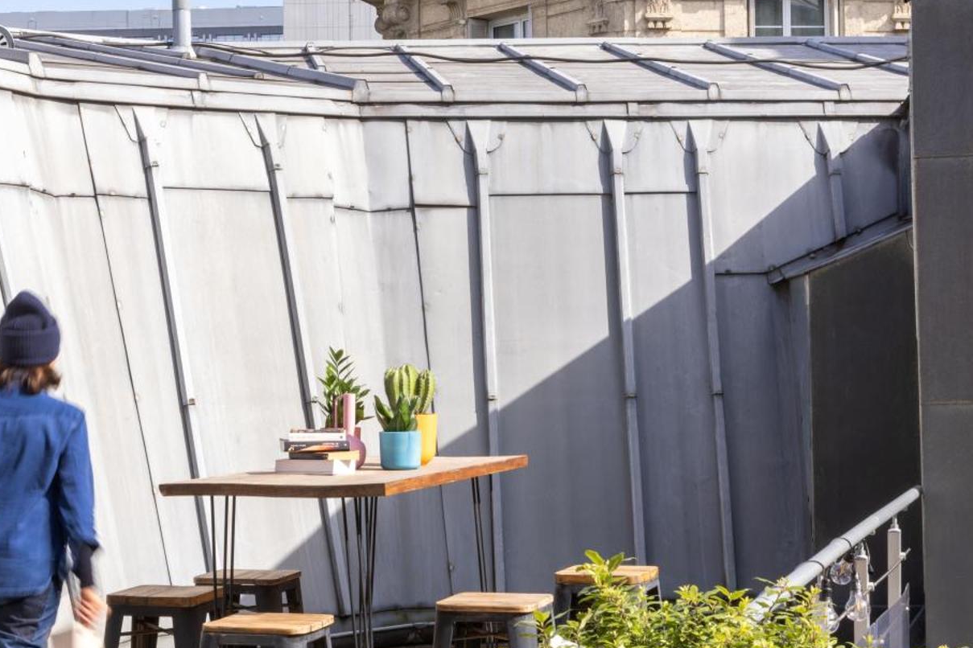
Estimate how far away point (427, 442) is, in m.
7.453
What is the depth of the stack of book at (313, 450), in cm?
699.2
